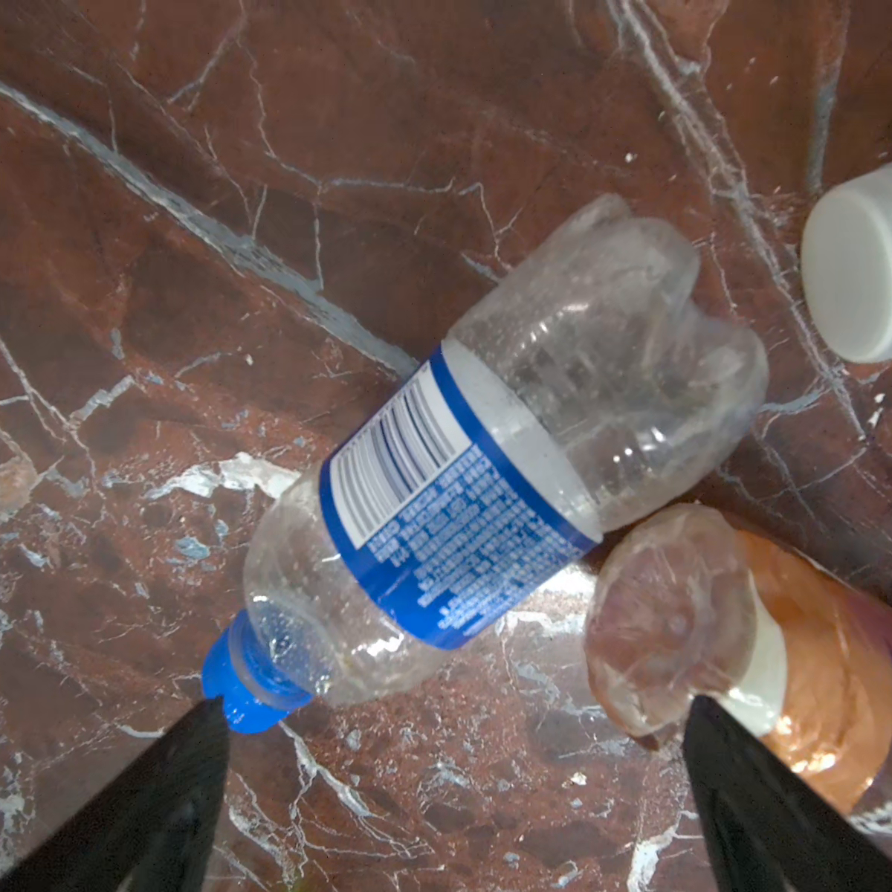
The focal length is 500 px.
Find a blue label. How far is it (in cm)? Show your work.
Pixel: (446, 531)
Edge pixels: (366, 423), (511, 606)
Size in the image = √((511 - 366)² + (606 - 423)²) = 233 px
Actual size ≈ 4.9 cm
Depth = focal length · actual size / size in the image = 500 · 4.9 / 233 = 10.5 cm
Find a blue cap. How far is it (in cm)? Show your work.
Pixel: (262, 701)
Edge pixels: (217, 642), (278, 721)
Size in the image = √((278 - 217)² + (721 - 642)²) = 100 px
Actual size ≈ 2.6 cm
Depth = focal length · actual size / size in the image = 500 · 2.6 / 100 = 13.0 cm
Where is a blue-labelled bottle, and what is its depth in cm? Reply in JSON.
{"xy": [585, 395], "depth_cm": 9.0}
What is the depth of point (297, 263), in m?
0.14
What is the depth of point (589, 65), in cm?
12.4
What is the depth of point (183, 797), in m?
0.08
